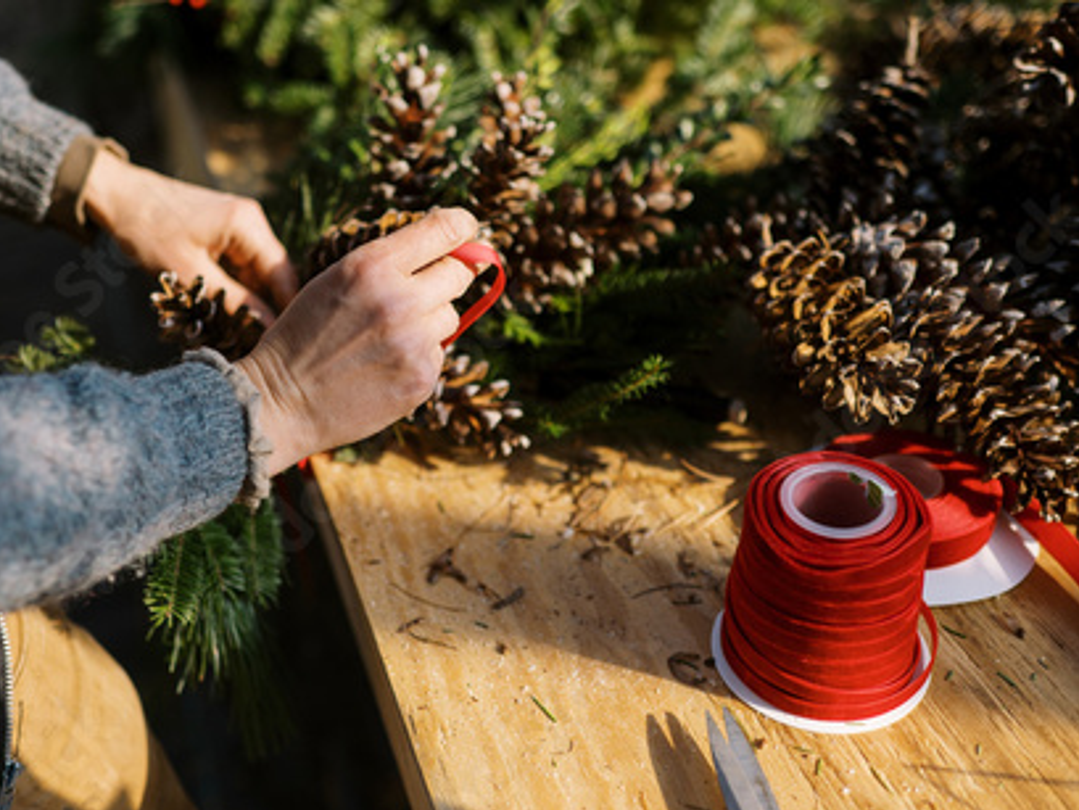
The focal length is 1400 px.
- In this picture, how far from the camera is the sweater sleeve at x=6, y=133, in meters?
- That's 0.788 meters.
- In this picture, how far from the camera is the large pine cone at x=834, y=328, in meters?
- That's 0.681 meters.
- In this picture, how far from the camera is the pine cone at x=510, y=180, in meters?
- That's 0.718 meters.
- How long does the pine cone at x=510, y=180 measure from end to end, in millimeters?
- I'd put the pine cone at x=510, y=180 at 115 millimeters.
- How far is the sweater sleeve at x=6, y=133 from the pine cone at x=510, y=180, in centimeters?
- About 29.1 centimeters, straight-line.
